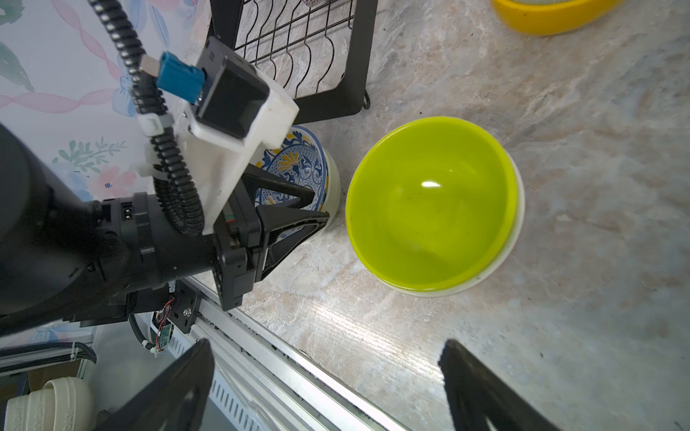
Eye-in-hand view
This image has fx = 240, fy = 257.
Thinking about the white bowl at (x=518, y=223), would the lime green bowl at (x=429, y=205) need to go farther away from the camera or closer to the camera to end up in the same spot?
Closer

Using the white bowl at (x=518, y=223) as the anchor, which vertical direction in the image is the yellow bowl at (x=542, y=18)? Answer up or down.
Up

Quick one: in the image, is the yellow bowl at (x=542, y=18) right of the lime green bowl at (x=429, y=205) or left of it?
Right

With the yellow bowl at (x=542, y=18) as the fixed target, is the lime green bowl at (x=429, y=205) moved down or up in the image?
Up

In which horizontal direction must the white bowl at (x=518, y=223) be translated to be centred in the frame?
Left

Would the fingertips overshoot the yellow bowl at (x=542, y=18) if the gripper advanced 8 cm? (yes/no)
No

